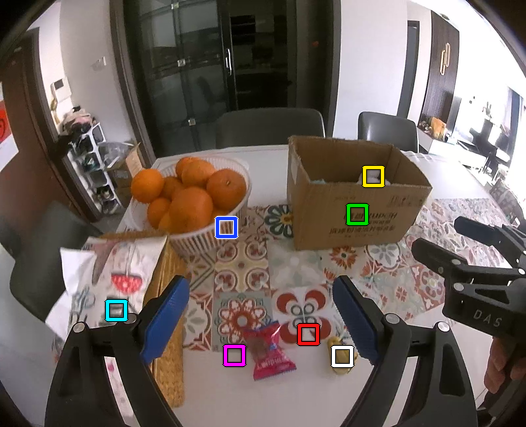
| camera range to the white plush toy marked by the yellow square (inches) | 14.1 |
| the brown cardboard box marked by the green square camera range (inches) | 11.1 |
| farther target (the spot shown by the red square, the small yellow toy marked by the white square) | spot shown by the red square |
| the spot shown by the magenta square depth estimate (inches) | 9.4 |
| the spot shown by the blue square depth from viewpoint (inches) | 13.5 |
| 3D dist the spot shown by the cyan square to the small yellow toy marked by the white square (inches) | 11.0 |
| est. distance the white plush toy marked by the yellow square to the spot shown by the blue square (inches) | 12.0 |
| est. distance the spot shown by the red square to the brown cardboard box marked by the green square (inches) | 7.6 |
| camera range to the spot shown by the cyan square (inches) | 5.9 |
